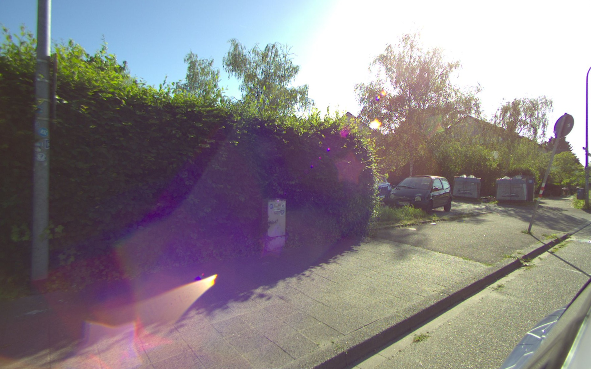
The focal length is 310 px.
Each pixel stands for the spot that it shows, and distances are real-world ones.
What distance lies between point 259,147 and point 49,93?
3.10 meters

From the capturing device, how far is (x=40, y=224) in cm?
334

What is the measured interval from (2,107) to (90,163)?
0.97 metres

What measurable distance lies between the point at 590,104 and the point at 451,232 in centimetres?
1774

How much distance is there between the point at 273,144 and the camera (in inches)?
215

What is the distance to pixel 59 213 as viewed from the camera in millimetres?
3631

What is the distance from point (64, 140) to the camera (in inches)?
143

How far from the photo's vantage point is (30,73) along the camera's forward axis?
3509 mm

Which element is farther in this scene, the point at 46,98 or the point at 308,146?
the point at 308,146

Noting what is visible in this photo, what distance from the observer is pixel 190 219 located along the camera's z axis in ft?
16.1

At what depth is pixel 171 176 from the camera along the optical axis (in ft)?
14.7

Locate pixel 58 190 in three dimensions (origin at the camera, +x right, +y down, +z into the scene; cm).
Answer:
(-273, 11, 358)

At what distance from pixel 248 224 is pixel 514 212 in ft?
42.1

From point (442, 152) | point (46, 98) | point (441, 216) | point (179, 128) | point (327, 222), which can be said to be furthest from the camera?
point (442, 152)

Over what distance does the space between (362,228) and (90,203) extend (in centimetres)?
547

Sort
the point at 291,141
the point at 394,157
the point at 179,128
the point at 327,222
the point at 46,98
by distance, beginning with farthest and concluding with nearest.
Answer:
the point at 394,157
the point at 327,222
the point at 291,141
the point at 179,128
the point at 46,98

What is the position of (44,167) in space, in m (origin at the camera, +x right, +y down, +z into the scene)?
(-2.70, -0.14, 3.34)

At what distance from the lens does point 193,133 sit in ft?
15.0

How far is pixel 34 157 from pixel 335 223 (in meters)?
5.13

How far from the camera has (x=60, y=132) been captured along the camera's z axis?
3624 mm

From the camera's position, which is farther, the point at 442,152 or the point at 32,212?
the point at 442,152

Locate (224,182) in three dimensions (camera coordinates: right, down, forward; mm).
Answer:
(-1117, 27, 5068)

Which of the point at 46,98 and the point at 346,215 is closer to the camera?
the point at 46,98
